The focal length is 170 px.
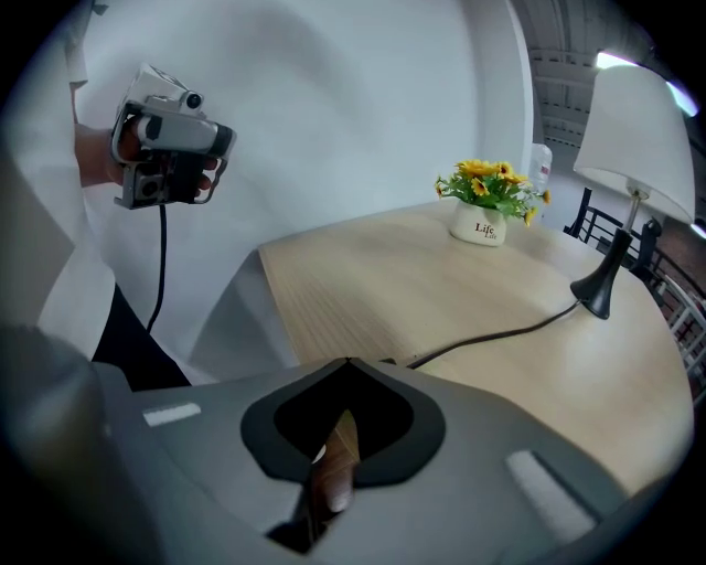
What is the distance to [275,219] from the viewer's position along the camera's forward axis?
35.9 cm

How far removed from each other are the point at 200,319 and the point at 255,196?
34.6 centimetres

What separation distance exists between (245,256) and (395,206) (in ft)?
1.606

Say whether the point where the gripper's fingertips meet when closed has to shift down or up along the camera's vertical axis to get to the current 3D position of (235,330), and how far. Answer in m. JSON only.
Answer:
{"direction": "down", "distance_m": 0.093}

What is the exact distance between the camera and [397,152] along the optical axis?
0.447m

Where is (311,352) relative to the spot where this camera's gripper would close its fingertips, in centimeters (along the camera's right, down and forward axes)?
(-3.1, 1.3, 3.7)

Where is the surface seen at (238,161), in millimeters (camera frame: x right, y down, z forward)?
(-233, -242, 256)

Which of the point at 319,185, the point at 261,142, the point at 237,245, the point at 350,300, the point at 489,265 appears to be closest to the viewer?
the point at 350,300

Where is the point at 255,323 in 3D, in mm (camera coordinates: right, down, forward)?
(-294, 130, 449)

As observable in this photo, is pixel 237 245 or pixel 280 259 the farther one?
pixel 237 245

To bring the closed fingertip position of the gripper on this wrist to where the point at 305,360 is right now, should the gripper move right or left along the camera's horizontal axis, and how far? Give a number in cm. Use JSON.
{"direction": "left", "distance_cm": 3.6}

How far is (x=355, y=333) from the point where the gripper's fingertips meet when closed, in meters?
0.053

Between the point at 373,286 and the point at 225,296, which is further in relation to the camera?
the point at 225,296

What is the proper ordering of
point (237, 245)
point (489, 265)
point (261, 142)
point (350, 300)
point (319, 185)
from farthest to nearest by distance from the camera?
point (319, 185), point (237, 245), point (261, 142), point (489, 265), point (350, 300)

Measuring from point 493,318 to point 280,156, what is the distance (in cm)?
46.9

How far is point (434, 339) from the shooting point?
0.146 metres

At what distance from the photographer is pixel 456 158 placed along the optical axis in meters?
0.609

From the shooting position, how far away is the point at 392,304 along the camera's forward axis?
18.8 cm

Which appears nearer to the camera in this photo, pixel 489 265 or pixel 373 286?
pixel 373 286

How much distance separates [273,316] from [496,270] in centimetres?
55.5

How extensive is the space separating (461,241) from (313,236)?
327mm

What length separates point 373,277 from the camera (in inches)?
9.05

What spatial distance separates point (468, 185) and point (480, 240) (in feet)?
0.372

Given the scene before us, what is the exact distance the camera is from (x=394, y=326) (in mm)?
163

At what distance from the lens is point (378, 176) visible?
17.85 inches

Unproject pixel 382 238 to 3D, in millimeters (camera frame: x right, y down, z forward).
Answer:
(59, -86, 333)

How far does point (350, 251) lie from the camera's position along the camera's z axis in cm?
29.8
